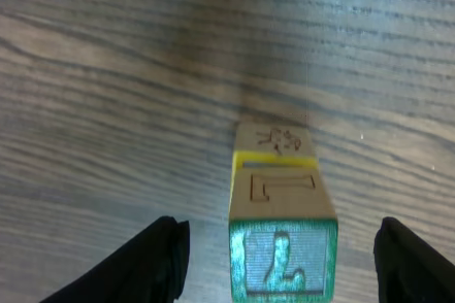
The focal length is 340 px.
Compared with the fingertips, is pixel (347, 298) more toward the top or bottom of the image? Bottom.
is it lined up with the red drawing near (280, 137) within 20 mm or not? Yes.
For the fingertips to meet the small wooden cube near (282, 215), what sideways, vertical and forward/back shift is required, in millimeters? Right by 4 mm, then up by 10 mm, then back by 3 mm.
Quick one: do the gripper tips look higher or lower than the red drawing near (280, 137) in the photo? Lower.
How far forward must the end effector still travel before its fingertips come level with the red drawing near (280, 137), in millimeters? Approximately 45 mm.
